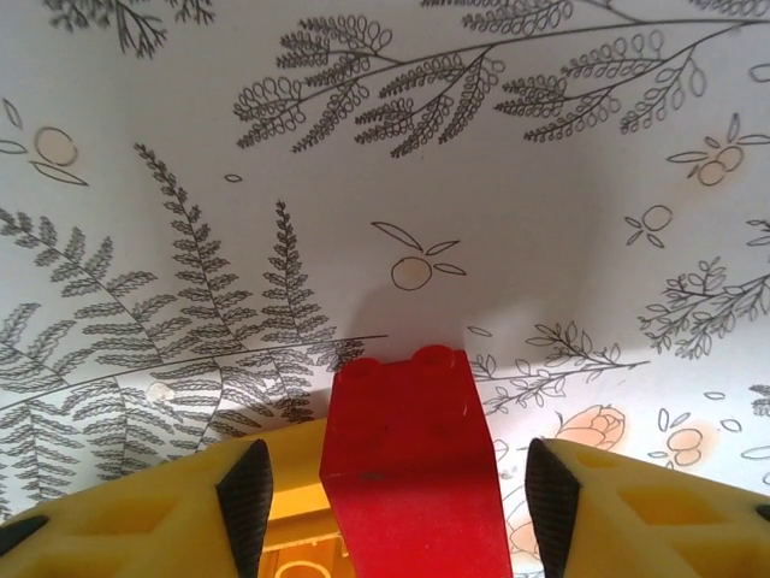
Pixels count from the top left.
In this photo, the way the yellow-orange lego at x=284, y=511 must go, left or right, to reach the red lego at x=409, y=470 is right.
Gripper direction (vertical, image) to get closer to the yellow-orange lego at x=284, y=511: down.
